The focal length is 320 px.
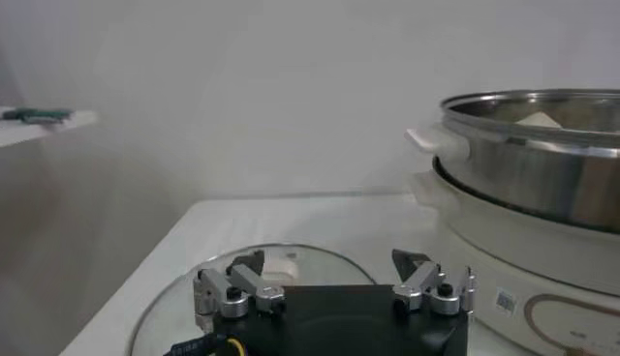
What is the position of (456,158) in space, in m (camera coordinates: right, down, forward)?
(0.140, -0.022, 0.308)

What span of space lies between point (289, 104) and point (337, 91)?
95 millimetres

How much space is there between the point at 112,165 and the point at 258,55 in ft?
1.25

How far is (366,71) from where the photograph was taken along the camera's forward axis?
583mm

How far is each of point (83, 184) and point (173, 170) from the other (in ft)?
0.66

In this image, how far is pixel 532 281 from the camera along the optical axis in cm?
27.4

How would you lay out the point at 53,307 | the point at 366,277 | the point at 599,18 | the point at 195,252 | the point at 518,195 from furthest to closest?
the point at 53,307, the point at 599,18, the point at 195,252, the point at 366,277, the point at 518,195

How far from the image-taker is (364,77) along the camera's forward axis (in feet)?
1.93

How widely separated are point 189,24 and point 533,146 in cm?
56.1

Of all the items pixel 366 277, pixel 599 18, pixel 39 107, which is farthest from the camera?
pixel 39 107

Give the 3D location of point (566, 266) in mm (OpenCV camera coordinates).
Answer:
(204, 69, 254)

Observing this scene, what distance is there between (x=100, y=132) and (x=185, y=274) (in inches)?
15.31

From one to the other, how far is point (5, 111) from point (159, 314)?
15.95 inches

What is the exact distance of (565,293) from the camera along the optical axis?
25.9 centimetres

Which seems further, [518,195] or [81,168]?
[81,168]

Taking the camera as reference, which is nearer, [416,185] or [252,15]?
[416,185]

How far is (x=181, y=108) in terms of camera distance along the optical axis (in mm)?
615

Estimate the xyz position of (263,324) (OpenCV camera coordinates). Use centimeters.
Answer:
(-2.2, 6.5, 14.3)

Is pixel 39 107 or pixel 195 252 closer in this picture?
pixel 195 252

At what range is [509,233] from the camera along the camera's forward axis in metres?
0.28

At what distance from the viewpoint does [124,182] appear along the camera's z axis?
26.44 inches

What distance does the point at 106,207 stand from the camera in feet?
2.27

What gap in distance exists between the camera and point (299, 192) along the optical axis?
26.50 inches
